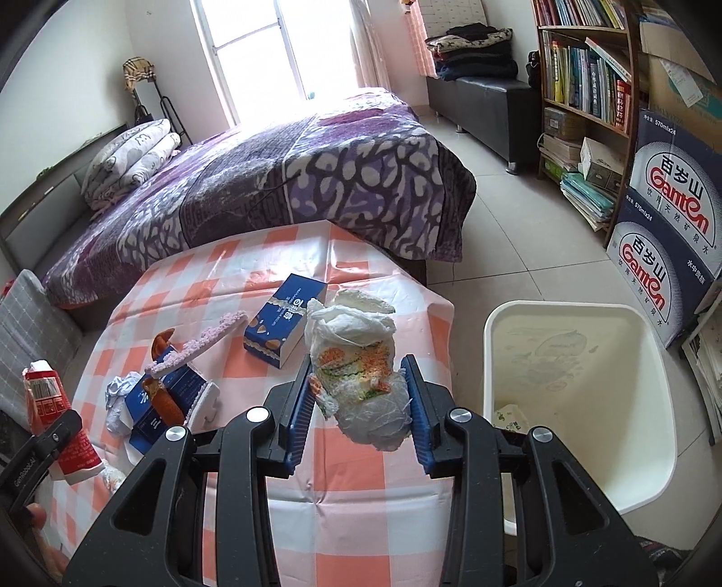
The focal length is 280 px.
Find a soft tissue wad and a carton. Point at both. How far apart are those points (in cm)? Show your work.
Soft tissue wad: at (357, 386), depth ≈ 9.1 cm
Carton: at (271, 335), depth ≈ 27.0 cm
Offset across the image ≈ 9.0 cm
Depth offset = 27.0 - 9.1 = 17.9 cm
Straight-line distance = sqrt(offset across the image^2 + depth offset^2) = sqrt(9.0^2 + 17.9^2) = 20.0 cm
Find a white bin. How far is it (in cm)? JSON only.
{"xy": [582, 370], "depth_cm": 29.3}
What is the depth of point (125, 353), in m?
0.32
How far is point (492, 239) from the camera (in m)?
0.73
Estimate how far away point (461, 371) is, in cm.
48.7
